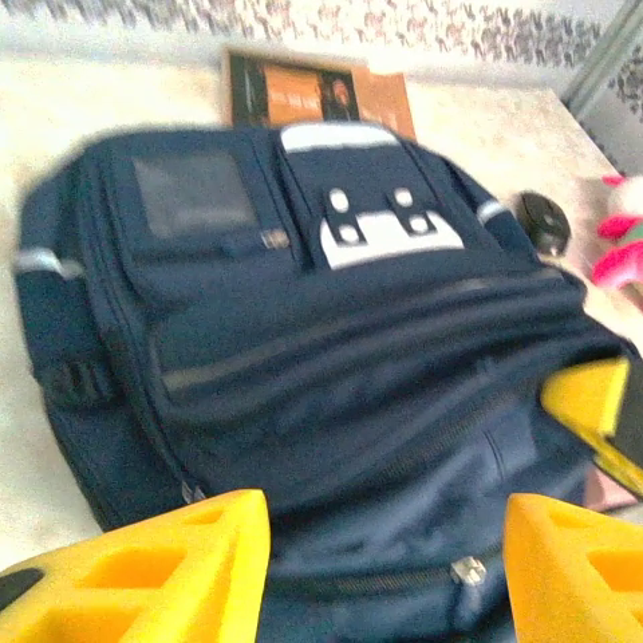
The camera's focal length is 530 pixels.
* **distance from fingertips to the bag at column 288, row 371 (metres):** 0.156
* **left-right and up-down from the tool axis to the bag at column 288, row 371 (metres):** 0.045 to the left, 0.054 down
